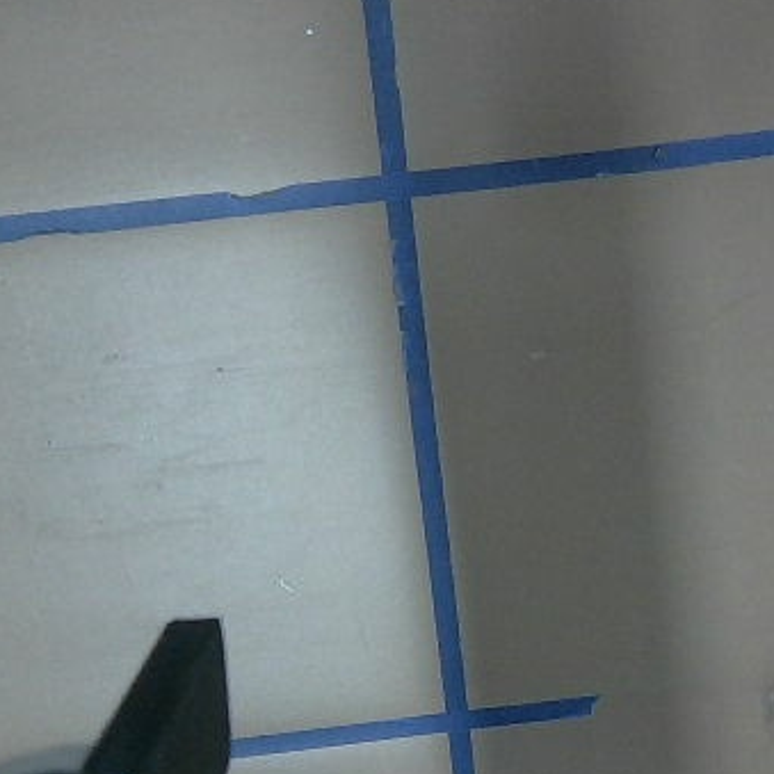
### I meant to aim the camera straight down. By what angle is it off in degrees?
13

